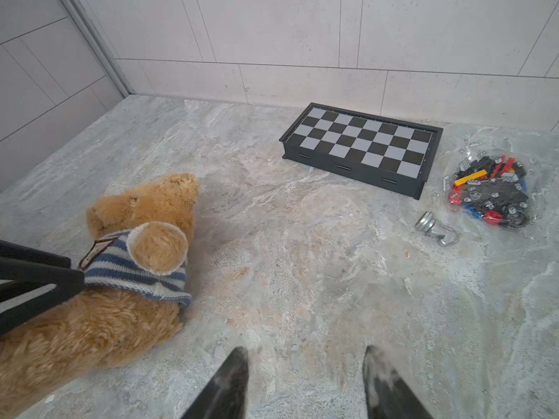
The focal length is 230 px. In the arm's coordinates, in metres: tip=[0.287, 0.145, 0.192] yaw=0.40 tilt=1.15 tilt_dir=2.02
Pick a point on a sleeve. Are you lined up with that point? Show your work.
Sleeve: at (160, 246)
Where the gripper would land if lowered vertically: (318, 402)
Offset right in the picture ≈ -0.142 m
Offset up in the picture ≈ 0.110 m
Picture right, in the arm's axes = (cos(yaw), sin(yaw)) = (cos(0.40), sin(0.40)) = (0.921, 0.389)
Picture up, in the arm's axes = (-sin(yaw), cos(yaw)) = (-0.389, 0.921)
Move = offset right × picture right + offset up × picture up = -0.142 × (0.921, 0.389) + 0.110 × (-0.389, 0.921) = (-0.174, 0.046) m
New position = tip + move = (0.287, 0.145) + (-0.174, 0.046) = (0.113, 0.191) m
Distance to move = √((-0.174)² + 0.046²) = 0.180 m
Lined up (within 0.02 m)? 0.180 ≥ 0.02, so no
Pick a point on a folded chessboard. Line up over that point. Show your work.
Folded chessboard: at (359, 148)
Where the gripper would land if lowered vertically: (318, 402)
Offset right in the picture ≈ 0.087 m
Offset up in the picture ≈ 0.314 m
Picture right, in the arm's axes = (cos(yaw), sin(yaw)) = (cos(0.40), sin(0.40)) = (0.921, 0.389)
Picture up, in the arm's axes = (-sin(yaw), cos(yaw)) = (-0.389, 0.921)
Move = offset right × picture right + offset up × picture up = 0.087 × (0.921, 0.389) + 0.314 × (-0.389, 0.921) = (-0.042, 0.323) m
New position = tip + move = (0.287, 0.145) + (-0.042, 0.323) = (0.245, 0.468) m
Distance to move = √((-0.042)² + 0.323²) = 0.326 m
Lined up before moving (within 0.02 m)? 0.326 ≥ 0.02, so no
